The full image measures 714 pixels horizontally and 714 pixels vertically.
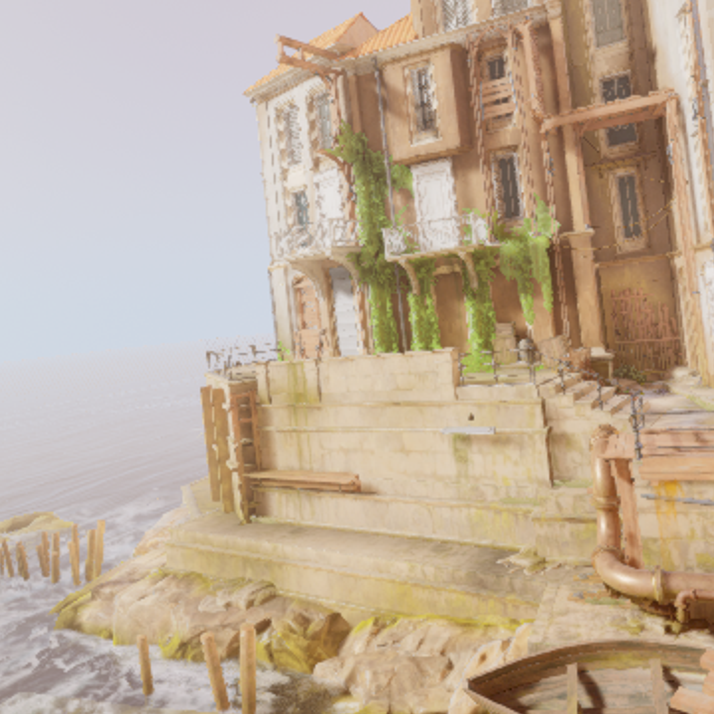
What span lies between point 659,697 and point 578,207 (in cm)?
1555

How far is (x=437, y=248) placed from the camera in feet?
80.6

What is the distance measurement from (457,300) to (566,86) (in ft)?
28.7

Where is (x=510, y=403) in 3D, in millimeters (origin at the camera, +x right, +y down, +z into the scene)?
(4392, 1235, 18036)

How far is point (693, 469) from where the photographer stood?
1278 cm

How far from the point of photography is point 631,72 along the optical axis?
22432 millimetres

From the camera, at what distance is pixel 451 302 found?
24654mm

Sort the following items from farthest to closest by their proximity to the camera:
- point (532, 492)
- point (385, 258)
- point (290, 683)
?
point (385, 258) → point (290, 683) → point (532, 492)

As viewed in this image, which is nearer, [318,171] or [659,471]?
[659,471]

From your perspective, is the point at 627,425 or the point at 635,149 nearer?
the point at 627,425

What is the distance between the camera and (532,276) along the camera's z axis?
896 inches

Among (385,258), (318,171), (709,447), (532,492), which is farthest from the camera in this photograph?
(318,171)

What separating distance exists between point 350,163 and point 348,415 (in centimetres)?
1070

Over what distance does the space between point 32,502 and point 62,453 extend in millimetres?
22628

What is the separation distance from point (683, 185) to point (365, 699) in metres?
17.7

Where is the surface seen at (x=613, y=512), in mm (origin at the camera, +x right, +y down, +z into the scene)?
(5986, 3531, 14907)

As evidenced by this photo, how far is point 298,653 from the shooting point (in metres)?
19.0

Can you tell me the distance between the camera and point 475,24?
22534 mm

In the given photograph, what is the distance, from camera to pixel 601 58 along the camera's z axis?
22.9 m

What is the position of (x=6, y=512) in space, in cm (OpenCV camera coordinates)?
(-2423, 1053, 4627)

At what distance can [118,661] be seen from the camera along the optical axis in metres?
21.8

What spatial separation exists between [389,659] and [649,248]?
648 inches

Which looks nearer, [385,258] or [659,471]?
[659,471]
